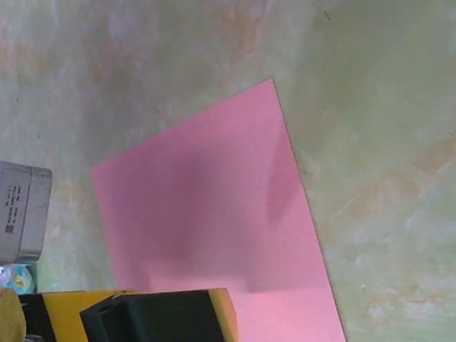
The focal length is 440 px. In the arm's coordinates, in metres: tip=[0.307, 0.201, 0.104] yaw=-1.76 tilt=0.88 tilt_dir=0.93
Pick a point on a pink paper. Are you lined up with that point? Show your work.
Pink paper: pixel (203, 205)
Going straight down, the gripper lands at: (429, 214)
Offset right in the image ≈ -0.123 m
Offset up in the image ≈ -0.017 m (as if seen from straight overhead; perspective puts the point's pixel above the landing spot)
Image right, in the arm's axes = (cos(yaw), sin(yaw)) = (cos(-1.76), sin(-1.76)) = (-0.188, -0.982)
Image up, in the arm's axes = (-sin(yaw), cos(yaw)) = (0.982, -0.188)
Move = offset right × image right + offset up × image up = -0.123 × (-0.188, -0.982) + (-0.017) × (0.982, -0.188) = (0.006, 0.124) m
Goal = tip + move = (0.307, 0.201) + (0.006, 0.124) = (0.313, 0.325) m
Distance to move = √(0.006² + 0.124²) = 0.124 m
Lined up (within 0.02 m)? 0.124 ≥ 0.02, so no
